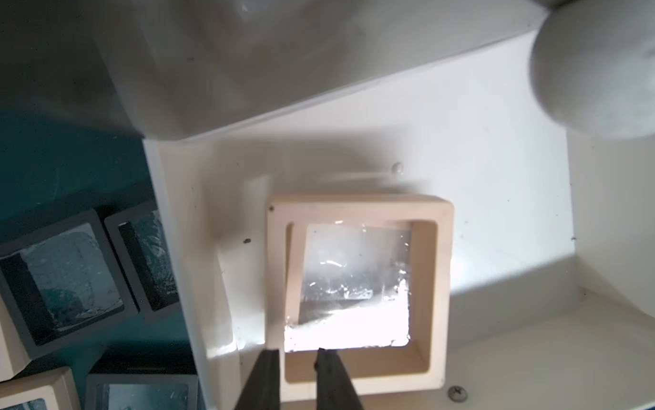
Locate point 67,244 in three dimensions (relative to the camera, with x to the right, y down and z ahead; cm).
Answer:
(-16.6, 2.3, 19.2)

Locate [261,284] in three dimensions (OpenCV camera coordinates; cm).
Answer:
(-3.0, 3.3, 14.4)

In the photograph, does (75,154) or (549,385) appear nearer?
(549,385)

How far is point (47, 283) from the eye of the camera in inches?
7.62

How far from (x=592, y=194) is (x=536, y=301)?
0.191 ft

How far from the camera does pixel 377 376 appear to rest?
5.29 inches

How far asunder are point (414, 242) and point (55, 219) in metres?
0.221

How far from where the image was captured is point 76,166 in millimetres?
194

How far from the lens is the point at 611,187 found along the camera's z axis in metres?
0.157

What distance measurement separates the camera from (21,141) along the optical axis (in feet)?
0.608

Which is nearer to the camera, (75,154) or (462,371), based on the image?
(462,371)

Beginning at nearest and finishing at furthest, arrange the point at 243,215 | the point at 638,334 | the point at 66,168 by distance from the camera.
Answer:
1. the point at 243,215
2. the point at 638,334
3. the point at 66,168

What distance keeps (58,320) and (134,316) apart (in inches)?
2.05

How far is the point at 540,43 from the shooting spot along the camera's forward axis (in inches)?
2.48

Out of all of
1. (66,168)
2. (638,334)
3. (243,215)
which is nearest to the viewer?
(243,215)

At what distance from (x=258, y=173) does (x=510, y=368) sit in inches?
5.90

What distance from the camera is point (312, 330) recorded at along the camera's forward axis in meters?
0.147

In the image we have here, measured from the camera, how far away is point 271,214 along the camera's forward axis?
11.8 centimetres

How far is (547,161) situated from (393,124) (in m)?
0.084

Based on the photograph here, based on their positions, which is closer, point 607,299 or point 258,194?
point 258,194

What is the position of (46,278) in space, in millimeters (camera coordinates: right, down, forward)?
(-181, 45, 193)

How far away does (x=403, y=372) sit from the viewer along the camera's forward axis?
0.450ft

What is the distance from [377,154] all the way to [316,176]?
0.030 metres
